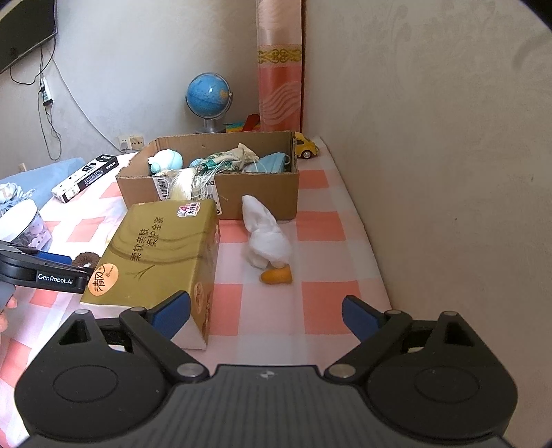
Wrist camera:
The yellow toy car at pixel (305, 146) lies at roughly 44cm from the camera.
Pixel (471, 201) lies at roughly 12cm from the camera.
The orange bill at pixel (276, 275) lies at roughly 23cm from the camera.
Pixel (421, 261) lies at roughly 18cm from the camera.
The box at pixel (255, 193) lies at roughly 28cm from the camera.
